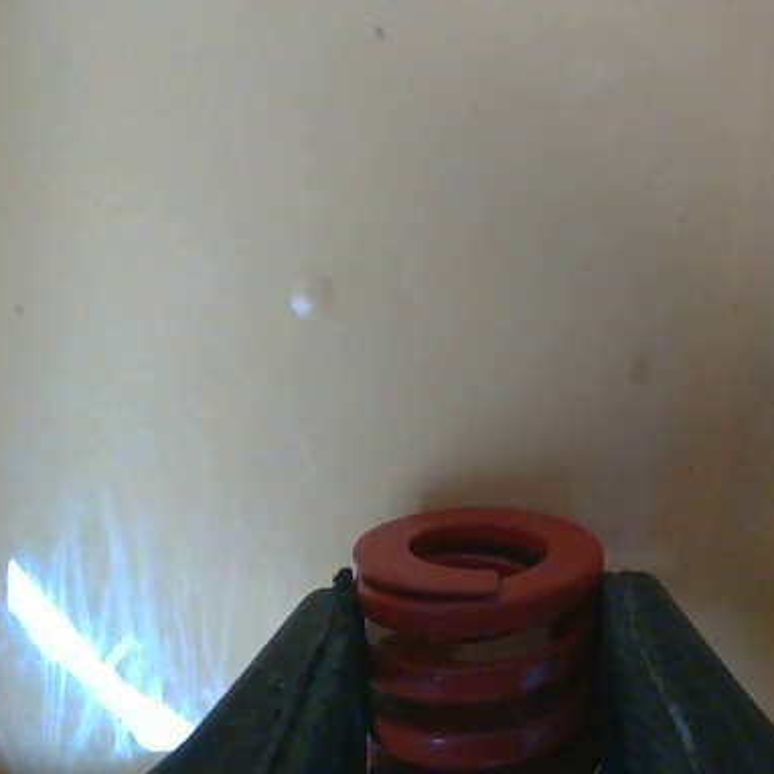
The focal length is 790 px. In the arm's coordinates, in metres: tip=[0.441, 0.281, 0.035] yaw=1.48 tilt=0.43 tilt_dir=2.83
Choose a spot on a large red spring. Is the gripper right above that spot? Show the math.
Large red spring: at (477, 596)
Where the gripper would land: (463, 620)
Error right in the image ≈ -0.001 m
Error up in the image ≈ 0.009 m
Image right, in the arm's axes = (cos(yaw), sin(yaw)) = (cos(1.48), sin(1.48)) = (0.091, 0.996)
Image up, in the arm's axes = (-sin(yaw), cos(yaw)) = (-0.996, 0.091)
Move = error right · image right + error up · image up = -0.001 · (0.091, 0.996) + 0.009 · (-0.996, 0.091) = (-0.009, 0.000) m
New position = tip + move = (0.441, 0.281) + (-0.009, 0.000) = (0.432, 0.281) m
Length of the move = √((-0.009)² + 0.000²) = 0.009 m
Lined up (within 0.02 m)? 0.009 < 0.02, so yes
